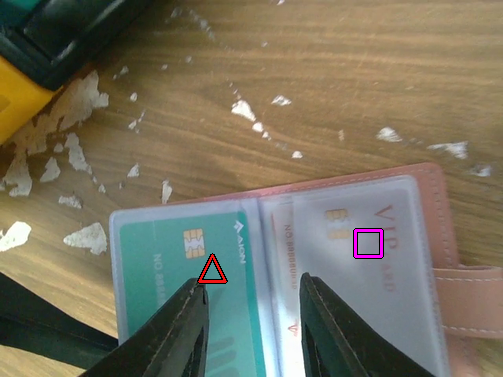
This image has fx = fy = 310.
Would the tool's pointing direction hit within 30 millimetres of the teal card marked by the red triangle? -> Yes.
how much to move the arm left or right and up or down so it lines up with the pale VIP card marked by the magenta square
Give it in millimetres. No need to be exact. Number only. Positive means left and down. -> [-42, -5]
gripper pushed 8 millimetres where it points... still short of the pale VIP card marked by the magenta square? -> Yes.
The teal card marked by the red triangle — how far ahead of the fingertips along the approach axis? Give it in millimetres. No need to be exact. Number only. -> 21
